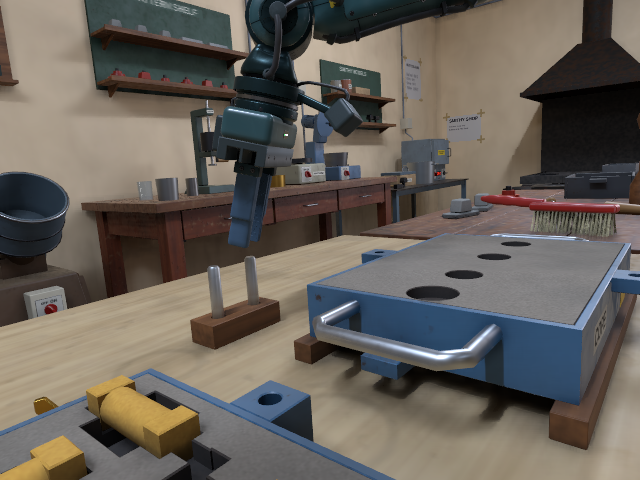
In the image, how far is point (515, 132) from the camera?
195.00 inches

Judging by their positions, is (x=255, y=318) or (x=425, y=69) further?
(x=425, y=69)

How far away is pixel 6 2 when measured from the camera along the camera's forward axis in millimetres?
2012

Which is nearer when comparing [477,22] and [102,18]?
[102,18]

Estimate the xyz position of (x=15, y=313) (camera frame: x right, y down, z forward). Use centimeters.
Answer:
(-112.9, 27.2, 164.1)

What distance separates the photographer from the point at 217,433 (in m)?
0.202

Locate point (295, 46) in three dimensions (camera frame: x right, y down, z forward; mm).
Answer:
(-23, -179, 409)

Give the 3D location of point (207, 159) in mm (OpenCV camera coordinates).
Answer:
(-739, -529, 2907)

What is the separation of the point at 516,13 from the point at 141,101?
4.170 metres

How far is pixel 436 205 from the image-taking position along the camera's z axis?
564.8 cm

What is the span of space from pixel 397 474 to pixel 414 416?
0.058 metres

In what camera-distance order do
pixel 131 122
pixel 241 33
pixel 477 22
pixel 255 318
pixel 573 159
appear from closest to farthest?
1. pixel 255 318
2. pixel 131 122
3. pixel 241 33
4. pixel 573 159
5. pixel 477 22

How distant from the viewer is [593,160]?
442.8cm

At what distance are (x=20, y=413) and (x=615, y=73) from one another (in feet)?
15.009

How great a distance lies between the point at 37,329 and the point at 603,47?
4882 millimetres

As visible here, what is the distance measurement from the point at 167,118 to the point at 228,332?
251.9 cm

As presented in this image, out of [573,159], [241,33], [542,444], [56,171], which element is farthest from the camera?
[573,159]

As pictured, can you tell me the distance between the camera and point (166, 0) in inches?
102.21

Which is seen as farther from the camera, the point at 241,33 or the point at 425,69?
the point at 425,69

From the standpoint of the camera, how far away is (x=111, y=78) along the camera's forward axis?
222.2 cm

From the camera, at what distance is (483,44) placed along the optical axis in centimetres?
501.1

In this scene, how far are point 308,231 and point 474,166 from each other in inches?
103.41

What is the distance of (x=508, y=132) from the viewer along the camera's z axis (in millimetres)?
4999
